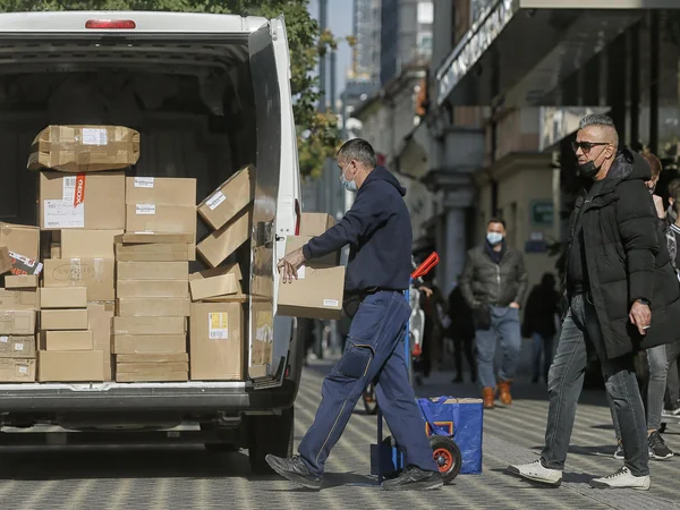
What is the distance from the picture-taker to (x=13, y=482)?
1018cm

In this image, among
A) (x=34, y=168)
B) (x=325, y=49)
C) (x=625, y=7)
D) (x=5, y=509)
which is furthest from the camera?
(x=325, y=49)

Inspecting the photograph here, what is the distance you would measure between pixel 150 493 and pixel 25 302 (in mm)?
1320

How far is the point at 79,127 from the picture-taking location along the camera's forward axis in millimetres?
10425

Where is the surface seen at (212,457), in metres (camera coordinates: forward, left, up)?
(12.14, 0.80, -1.27)

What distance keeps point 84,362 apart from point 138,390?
0.41 m

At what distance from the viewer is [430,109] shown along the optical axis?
1922 inches

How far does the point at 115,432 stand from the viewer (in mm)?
10199

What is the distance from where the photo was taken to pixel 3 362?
9.81m

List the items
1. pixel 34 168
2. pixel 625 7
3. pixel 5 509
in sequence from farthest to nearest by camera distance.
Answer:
1. pixel 625 7
2. pixel 34 168
3. pixel 5 509

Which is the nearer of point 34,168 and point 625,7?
point 34,168

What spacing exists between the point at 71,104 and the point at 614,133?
3427 millimetres

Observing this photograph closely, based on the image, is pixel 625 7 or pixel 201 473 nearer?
pixel 201 473

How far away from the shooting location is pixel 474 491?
9.56 meters

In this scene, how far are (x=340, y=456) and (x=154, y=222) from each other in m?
2.33

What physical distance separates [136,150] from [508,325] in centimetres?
767

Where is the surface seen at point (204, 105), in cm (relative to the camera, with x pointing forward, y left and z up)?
(1162, 82, 90)

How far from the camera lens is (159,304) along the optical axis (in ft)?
33.2

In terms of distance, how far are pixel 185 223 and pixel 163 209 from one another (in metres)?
0.14

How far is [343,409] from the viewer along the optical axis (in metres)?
9.40

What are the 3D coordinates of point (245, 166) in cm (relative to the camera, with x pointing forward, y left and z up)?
(1095, 54, 51)

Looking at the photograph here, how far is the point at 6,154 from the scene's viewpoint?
11.3m

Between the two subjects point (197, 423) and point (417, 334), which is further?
point (417, 334)
